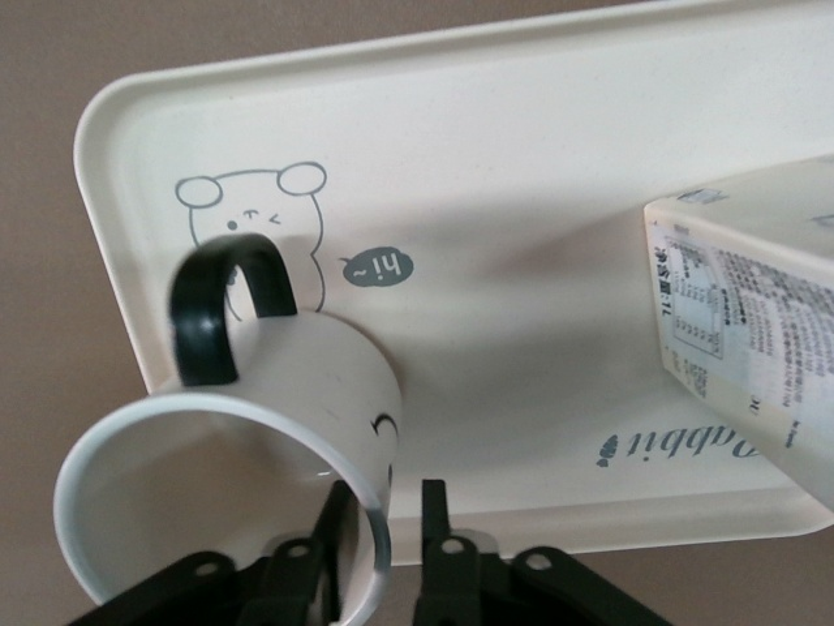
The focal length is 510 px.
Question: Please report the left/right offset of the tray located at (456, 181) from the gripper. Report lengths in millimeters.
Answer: 24 mm right

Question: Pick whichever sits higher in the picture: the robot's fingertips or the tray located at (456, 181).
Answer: the tray located at (456, 181)

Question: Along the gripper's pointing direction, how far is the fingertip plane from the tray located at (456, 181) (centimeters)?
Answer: 3.6 cm

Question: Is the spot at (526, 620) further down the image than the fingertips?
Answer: yes

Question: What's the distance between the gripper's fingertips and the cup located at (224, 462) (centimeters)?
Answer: 8.6 cm

